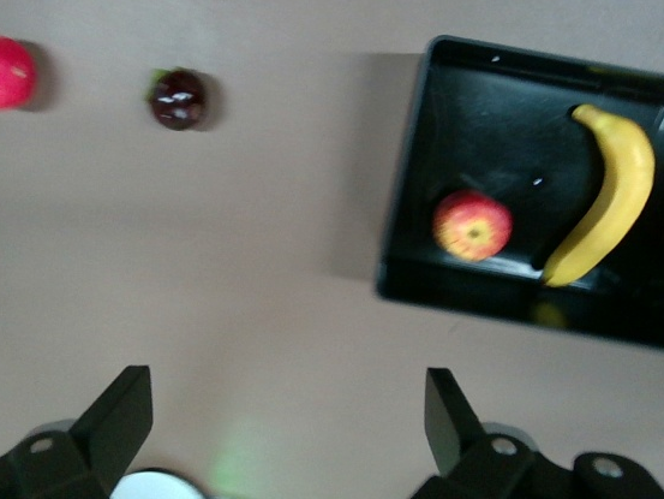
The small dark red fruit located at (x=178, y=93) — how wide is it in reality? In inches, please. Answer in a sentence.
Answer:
The true width of the small dark red fruit located at (x=178, y=93) is 2.2 inches.
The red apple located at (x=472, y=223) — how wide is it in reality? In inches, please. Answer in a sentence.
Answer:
The true width of the red apple located at (x=472, y=223) is 3.0 inches.
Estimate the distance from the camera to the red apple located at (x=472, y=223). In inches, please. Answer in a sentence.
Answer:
The depth at the red apple located at (x=472, y=223) is 17.7 inches.
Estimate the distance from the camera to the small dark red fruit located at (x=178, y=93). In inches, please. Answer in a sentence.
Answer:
From the viewpoint of this photo, the small dark red fruit located at (x=178, y=93) is 17.9 inches away.
